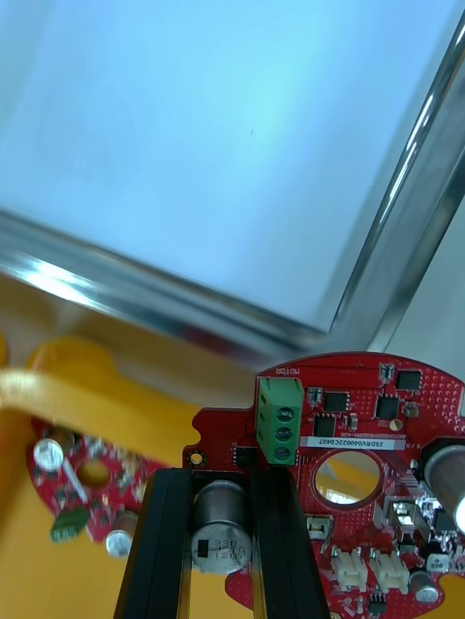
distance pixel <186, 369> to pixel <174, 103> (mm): 137
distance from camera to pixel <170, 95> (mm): 185
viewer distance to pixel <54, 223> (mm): 190
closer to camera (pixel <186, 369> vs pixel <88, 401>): pixel <88, 401>
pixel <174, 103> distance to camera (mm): 186
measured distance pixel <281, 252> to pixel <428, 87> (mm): 115
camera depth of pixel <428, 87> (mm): 197
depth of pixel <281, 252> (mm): 204
